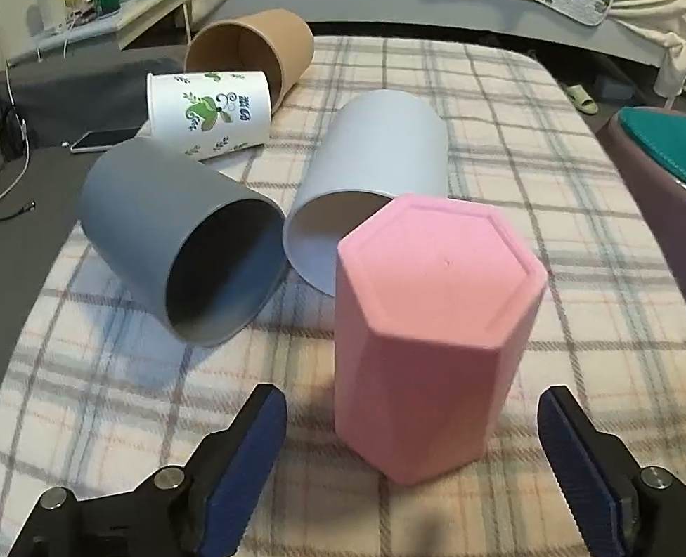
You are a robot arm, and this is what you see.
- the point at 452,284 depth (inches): 3.9
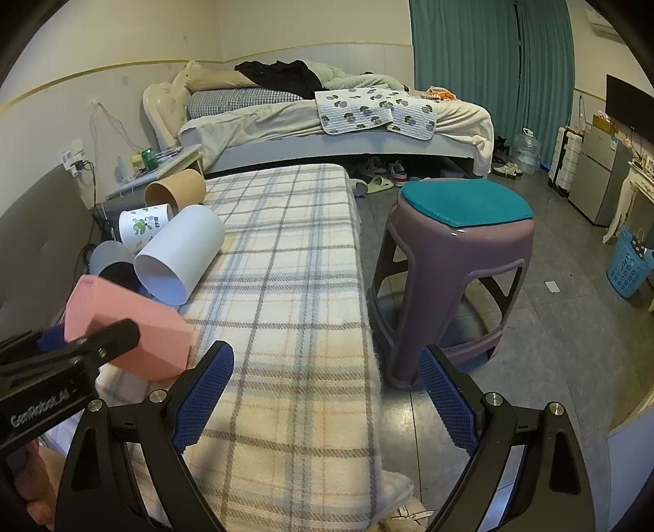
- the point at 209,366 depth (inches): 3.5
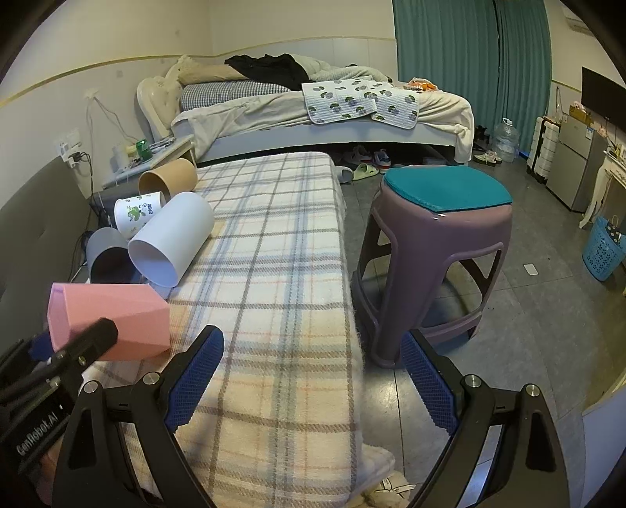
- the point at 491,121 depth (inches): 87.2
